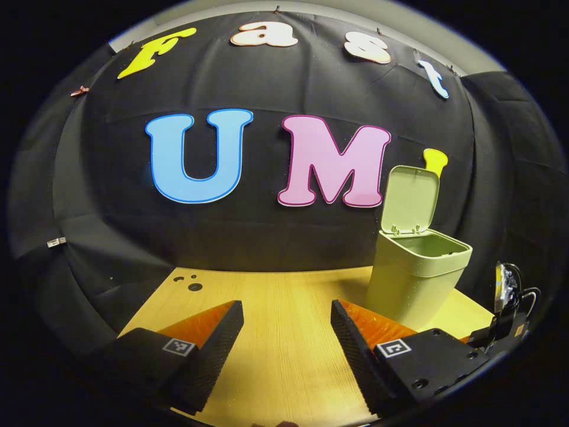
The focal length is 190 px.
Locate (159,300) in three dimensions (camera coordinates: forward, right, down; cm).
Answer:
(45.8, -41.2, 31.9)

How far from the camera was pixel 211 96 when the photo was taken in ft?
1.411

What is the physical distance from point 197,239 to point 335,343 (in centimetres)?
54.5

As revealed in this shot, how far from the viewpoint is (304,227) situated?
0.601 metres

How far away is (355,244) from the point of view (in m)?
0.637

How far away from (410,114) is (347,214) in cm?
51.3

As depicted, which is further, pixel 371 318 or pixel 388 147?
pixel 388 147

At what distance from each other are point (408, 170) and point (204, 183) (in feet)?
1.849

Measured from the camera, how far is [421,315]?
0.978 ft

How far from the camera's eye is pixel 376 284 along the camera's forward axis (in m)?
0.427

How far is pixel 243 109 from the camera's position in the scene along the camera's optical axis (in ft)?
1.501

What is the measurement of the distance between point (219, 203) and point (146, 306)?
0.455 metres

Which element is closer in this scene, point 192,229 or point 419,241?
point 419,241

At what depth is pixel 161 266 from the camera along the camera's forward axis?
2.007 feet

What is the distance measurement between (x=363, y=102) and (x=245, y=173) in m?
0.470

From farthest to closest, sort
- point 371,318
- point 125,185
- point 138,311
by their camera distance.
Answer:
point 125,185
point 138,311
point 371,318

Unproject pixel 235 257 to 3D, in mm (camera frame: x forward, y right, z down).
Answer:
(618, -170, 168)

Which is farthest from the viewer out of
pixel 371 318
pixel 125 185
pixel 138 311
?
pixel 125 185

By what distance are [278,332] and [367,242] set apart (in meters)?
0.464

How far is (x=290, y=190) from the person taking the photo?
55.0cm

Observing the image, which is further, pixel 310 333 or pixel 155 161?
pixel 155 161

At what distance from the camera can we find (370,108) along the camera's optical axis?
0.493 meters

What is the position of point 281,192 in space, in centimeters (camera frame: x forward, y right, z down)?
(55.0, -1.0, -7.0)
